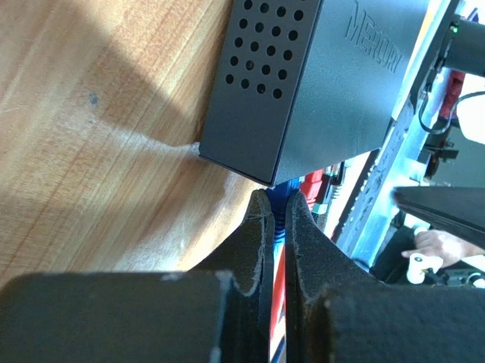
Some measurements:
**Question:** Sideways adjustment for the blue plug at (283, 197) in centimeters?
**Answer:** Right 0.1 cm

